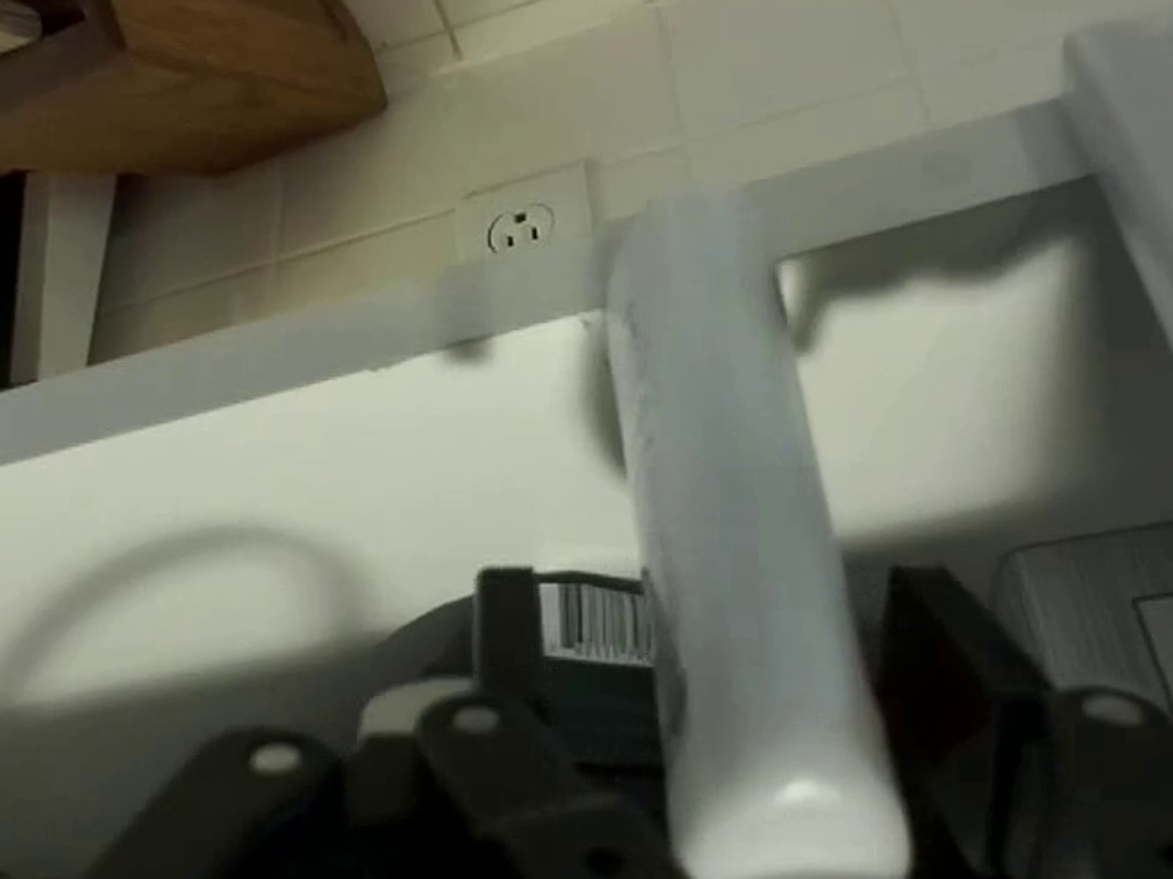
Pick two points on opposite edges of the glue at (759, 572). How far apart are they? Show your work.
Physical size ≈ 2.4 cm
Edge pixels: (648, 589), (841, 561)
Size in pixels = √((841 - 648)² + (589 - 561)²) = 195 px
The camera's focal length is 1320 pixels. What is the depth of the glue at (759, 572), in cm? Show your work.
Distance = focal length · physical size / size in pixels = 1320 · 2.4 / 195 = 16.2 cm
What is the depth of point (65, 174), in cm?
67.5
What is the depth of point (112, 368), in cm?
24.7
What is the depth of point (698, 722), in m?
0.149
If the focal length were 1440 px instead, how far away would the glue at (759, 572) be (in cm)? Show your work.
Distance = focal length · physical size / size in pixels = 1440 · 2.4 / 195 = 17.7 cm
